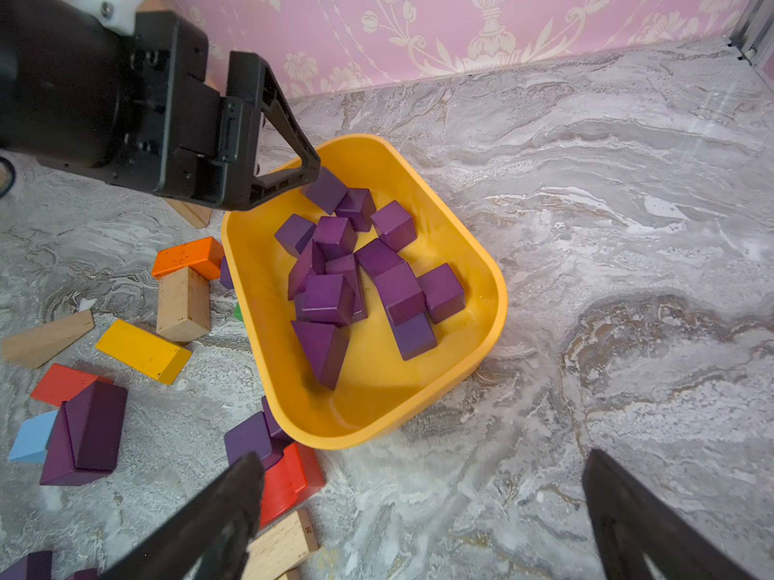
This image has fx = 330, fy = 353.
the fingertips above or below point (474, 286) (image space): below
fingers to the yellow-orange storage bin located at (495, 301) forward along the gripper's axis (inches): 4.8
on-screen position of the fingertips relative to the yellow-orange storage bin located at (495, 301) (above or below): below
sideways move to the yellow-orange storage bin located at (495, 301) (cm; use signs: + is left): -4.9
